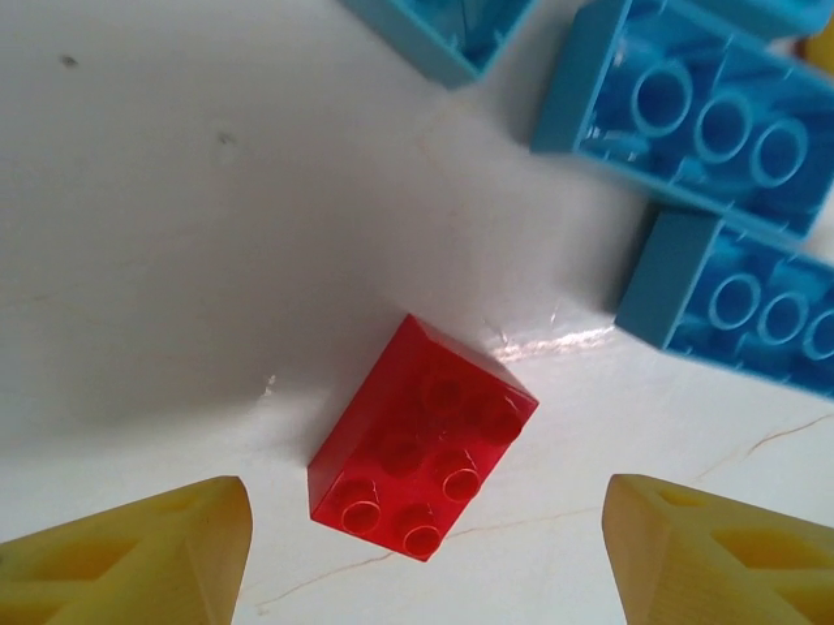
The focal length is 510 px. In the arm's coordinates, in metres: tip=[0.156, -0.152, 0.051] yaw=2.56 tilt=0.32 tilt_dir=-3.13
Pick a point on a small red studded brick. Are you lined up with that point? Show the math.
Small red studded brick: pixel (422, 456)
Going straight down, the gripper lands at: (405, 455)
Error right in the image ~ 0.003 m
Error up in the image ~ -0.001 m
Image right, in the arm's axes = (cos(yaw), sin(yaw)) = (cos(2.56), sin(2.56)) = (-0.836, 0.549)
Image up, in the arm's axes = (-sin(yaw), cos(yaw)) = (-0.549, -0.836)
Move = error right * image right + error up * image up = 0.003 * (-0.836, 0.549) + (-0.001) * (-0.549, -0.836) = (-0.002, 0.002) m
New position = tip + move = (0.156, -0.152) + (-0.002, 0.002) = (0.154, -0.150) m
Distance to move = sqrt((-0.002)**2 + 0.002**2) = 0.003 m
Lined up (within 0.02 m)? 0.003 < 0.02, so yes
